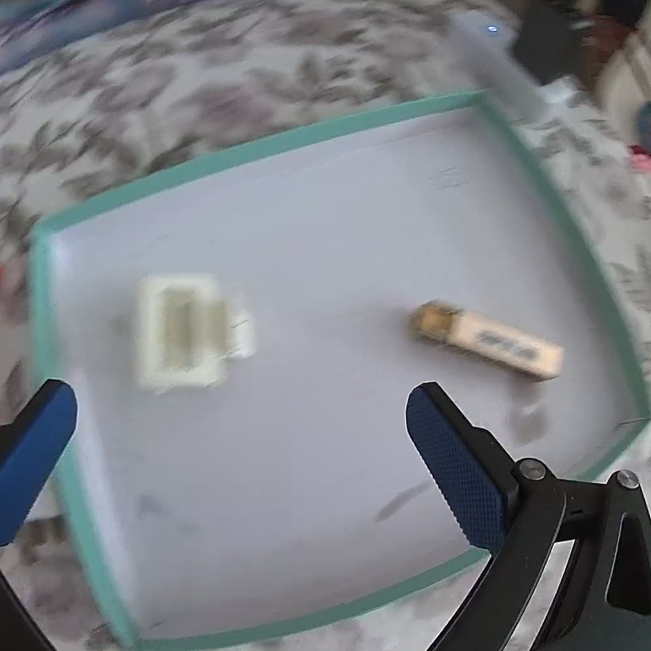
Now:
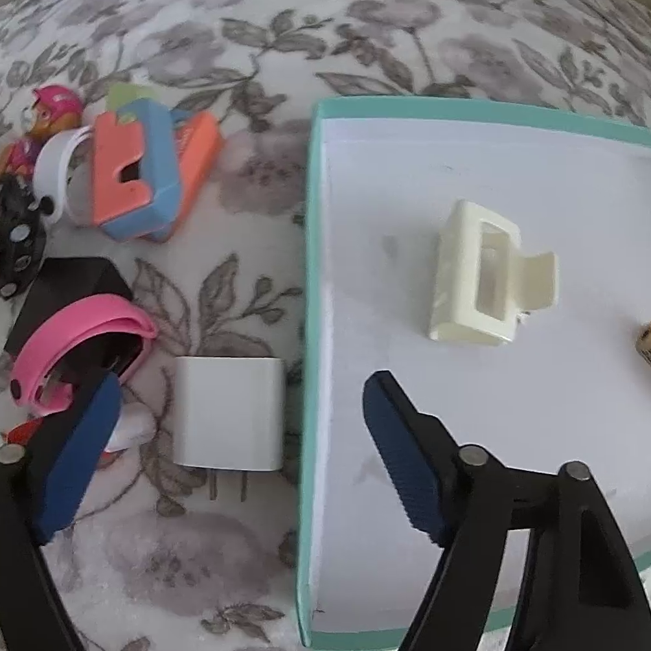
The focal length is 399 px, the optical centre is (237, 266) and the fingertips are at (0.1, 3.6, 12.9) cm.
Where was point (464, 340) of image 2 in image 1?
[184, 389]
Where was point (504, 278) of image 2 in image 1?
[198, 328]
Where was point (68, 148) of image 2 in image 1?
out of view
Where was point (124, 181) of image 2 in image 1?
out of view
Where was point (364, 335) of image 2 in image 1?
[110, 403]
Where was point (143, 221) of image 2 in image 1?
out of view
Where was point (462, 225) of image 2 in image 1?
[139, 301]
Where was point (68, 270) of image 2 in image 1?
out of view
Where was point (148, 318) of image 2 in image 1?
out of view
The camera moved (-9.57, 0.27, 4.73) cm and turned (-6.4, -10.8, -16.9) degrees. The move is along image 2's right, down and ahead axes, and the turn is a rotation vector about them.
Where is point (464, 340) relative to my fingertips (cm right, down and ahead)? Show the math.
Same point in image 1: (184, 389)
Lens distortion: too large to triangulate
Depth by eye ≈ 14.3 cm
Right of the camera ≈ 9.4 cm
Down from the camera ≈ 3.1 cm
From the fingertips = (right, down, depth) − fingertips = (9.4, 3.1, 14.3) − (0.1, 3.6, 12.9) = (9.3, -0.5, 1.4) cm
Would closing now pinch that exact spot? no
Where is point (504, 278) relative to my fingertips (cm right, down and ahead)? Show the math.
Same point in image 1: (198, 328)
Lens distortion: too large to triangulate
Depth by eye ≈ 13.1 cm
Right of the camera ≈ 10.5 cm
Down from the camera ≈ 0.5 cm
From the fingertips = (right, down, depth) − fingertips = (10.5, 0.5, 13.1) − (0.1, 3.6, 12.9) = (10.4, -3.1, 0.2) cm
Would closing now pinch that exact spot? no
